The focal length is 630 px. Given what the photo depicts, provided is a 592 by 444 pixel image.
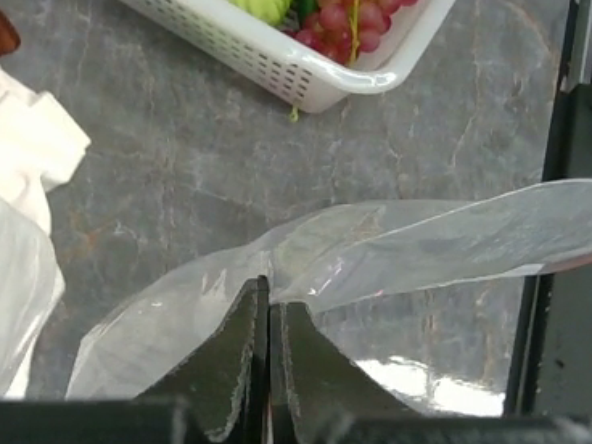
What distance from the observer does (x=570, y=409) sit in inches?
17.16

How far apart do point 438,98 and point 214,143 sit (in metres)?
0.187

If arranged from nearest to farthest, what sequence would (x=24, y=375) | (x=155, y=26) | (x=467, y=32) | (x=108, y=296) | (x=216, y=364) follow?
(x=216, y=364) < (x=24, y=375) < (x=108, y=296) < (x=155, y=26) < (x=467, y=32)

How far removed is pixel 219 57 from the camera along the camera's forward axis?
45.8 cm

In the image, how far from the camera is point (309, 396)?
8.3 cm

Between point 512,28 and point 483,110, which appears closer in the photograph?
point 483,110

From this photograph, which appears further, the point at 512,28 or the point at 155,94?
the point at 512,28

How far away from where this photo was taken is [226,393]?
8.3cm

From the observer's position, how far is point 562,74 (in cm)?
55.2

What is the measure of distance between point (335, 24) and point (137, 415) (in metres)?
0.423

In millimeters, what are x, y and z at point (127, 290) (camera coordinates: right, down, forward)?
(-106, 43, 396)

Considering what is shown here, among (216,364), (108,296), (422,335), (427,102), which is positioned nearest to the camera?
(216,364)

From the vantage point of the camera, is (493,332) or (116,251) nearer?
(116,251)

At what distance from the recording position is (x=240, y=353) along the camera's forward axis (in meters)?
0.099

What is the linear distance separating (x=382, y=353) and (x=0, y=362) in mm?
277

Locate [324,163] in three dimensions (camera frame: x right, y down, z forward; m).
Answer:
(0.020, -0.043, 0.462)

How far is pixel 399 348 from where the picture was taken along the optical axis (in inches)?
16.73

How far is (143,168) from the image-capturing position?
1.403 feet

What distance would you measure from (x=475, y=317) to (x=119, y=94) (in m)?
0.297

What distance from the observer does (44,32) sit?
17.59 inches

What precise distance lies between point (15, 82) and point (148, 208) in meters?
0.124

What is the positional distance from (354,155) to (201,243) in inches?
5.30

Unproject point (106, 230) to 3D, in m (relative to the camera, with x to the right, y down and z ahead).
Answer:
(-0.123, 0.006, 0.406)
